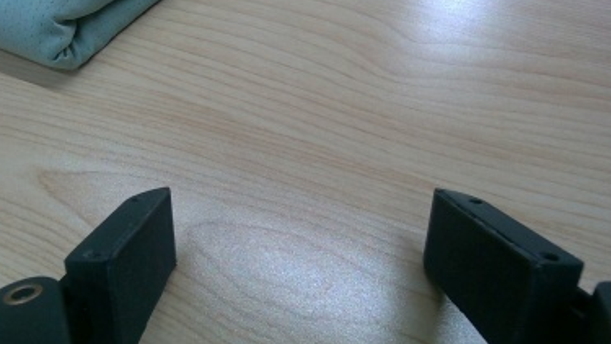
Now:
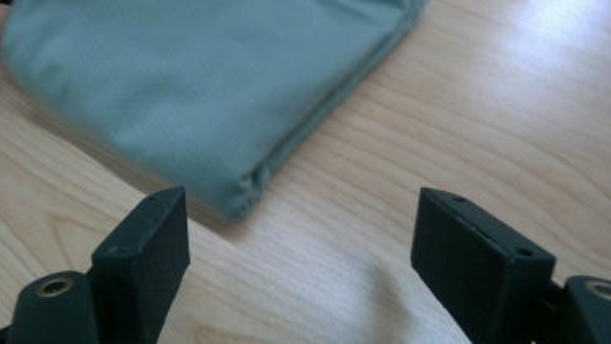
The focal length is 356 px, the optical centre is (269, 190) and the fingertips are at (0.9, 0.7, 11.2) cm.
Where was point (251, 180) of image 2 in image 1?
[73, 29]
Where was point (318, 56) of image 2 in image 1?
out of view
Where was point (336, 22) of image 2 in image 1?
out of view
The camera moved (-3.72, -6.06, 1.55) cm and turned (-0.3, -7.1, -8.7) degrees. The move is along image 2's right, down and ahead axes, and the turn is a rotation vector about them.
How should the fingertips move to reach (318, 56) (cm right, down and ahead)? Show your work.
In image 1: out of view, so can't triangulate
Estimated depth ≈ 14.4 cm
Right of the camera = (x − centre x) × depth ÷ focal length = (318 − 269) × 14.4 ÷ 356 = 2.0 cm
Down from the camera = (y − centre y) × depth ÷ focal length = (56 − 190) × 14.4 ÷ 356 = -5.4 cm
Offset = (right, down, depth) − fingertips = (2.0, -5.4, 14.4) − (0.9, 0.7, 11.2) = (1.1, -6.1, 3.2) cm
Is that point where the fingertips would close? no
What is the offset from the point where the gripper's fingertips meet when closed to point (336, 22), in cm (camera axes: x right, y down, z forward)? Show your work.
In image 1: out of view, so can't triangulate
Estimated depth ≈ 15.5 cm
Right of the camera = (x − centre x) × depth ÷ focal length = (336 − 269) × 15.5 ÷ 356 = 2.9 cm
Down from the camera = (y − centre y) × depth ÷ focal length = (22 − 190) × 15.5 ÷ 356 = -7.3 cm
Offset = (right, down, depth) − fingertips = (2.9, -7.3, 15.5) − (0.9, 0.7, 11.2) = (2.0, -8.0, 4.3) cm
Is that point where the fingertips would close? no
